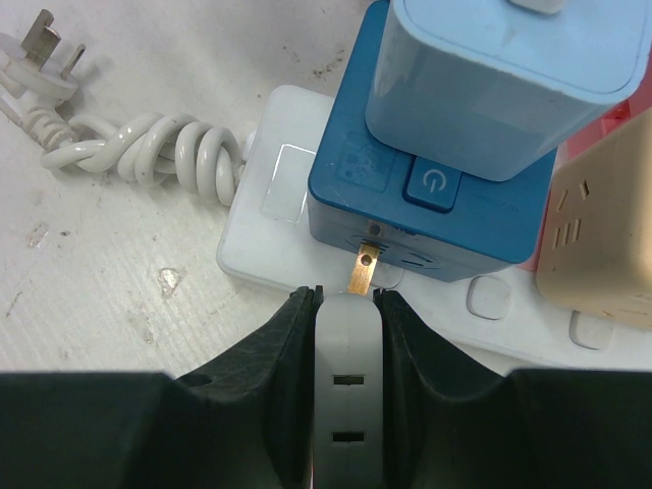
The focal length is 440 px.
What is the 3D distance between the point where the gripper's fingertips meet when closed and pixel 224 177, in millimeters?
70

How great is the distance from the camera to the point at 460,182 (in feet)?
0.356

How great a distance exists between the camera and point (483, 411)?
0.041m

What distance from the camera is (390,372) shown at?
9.8 centimetres

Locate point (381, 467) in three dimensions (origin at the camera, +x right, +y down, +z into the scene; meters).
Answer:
(0.012, 0.048, 0.095)

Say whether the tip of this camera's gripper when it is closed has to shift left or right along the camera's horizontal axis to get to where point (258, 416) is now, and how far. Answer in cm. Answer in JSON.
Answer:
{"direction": "left", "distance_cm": 1.6}

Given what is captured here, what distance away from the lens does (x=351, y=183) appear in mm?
108

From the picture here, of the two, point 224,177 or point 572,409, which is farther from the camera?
point 224,177

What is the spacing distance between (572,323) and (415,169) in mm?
102

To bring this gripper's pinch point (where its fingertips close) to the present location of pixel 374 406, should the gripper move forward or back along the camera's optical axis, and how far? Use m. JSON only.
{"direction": "back", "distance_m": 0.053}

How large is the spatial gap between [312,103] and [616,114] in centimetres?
11.5

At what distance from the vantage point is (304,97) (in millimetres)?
174

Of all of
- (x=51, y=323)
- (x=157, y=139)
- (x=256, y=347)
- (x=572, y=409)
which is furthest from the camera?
(x=51, y=323)

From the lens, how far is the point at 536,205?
0.108 meters

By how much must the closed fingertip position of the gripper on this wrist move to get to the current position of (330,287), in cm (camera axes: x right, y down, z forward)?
(-0.5, -0.2, 1.6)

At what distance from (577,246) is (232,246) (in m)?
0.119

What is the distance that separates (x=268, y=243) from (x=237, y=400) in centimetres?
11.9

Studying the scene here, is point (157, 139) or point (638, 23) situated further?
point (157, 139)

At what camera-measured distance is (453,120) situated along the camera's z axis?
0.086 metres

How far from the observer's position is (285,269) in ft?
0.544

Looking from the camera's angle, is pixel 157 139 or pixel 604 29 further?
pixel 157 139

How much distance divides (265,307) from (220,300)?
0.019 m

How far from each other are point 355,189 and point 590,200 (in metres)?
0.082

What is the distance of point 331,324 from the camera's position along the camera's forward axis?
0.326ft

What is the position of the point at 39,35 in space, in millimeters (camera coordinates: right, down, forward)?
(-113, -82, 180)

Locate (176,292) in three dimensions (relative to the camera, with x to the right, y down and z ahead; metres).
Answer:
(-0.063, 0.021, 0.192)

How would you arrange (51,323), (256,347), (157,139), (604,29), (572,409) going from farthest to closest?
(51,323), (157,139), (256,347), (604,29), (572,409)
